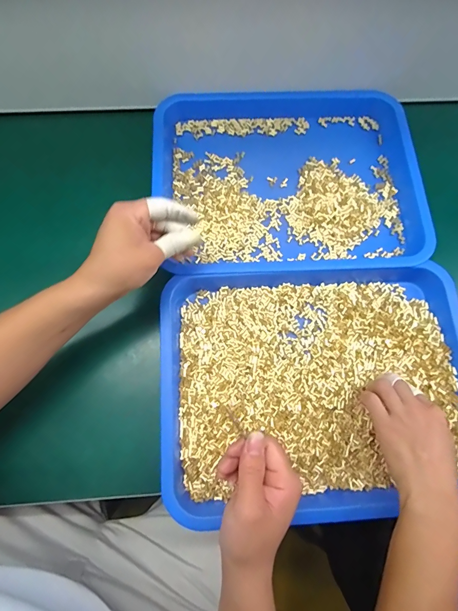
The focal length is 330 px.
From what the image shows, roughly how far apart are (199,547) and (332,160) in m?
0.606

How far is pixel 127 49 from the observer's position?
58.0cm

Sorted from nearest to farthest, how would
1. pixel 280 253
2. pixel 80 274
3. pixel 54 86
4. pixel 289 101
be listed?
pixel 80 274 → pixel 280 253 → pixel 289 101 → pixel 54 86

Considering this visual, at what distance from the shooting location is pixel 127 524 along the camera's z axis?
489 millimetres

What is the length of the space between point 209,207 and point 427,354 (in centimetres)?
35.7

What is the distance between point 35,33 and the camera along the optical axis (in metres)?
0.494

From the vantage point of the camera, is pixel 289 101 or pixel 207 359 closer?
pixel 207 359

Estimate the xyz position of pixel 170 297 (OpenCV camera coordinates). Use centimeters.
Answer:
(-7.5, -1.0, 41.8)

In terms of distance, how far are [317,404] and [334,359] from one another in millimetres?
62

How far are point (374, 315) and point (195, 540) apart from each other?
40.7 cm

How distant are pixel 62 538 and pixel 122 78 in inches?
30.44

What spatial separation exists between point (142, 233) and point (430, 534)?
0.377m

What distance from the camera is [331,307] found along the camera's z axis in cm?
44.5

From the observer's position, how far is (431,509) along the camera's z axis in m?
0.287

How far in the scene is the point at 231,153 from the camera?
0.509 metres

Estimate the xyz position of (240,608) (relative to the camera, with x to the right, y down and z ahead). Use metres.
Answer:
(0.010, 0.264, 0.285)

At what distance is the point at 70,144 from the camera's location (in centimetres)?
55.7

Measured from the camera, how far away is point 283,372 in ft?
1.377

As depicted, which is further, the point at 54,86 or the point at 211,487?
the point at 54,86

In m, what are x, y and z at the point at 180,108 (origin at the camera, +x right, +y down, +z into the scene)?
(-0.075, -0.305, 0.506)

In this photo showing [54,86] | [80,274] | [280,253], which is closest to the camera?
[80,274]

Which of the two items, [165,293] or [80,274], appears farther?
[165,293]

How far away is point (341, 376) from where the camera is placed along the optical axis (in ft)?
1.373
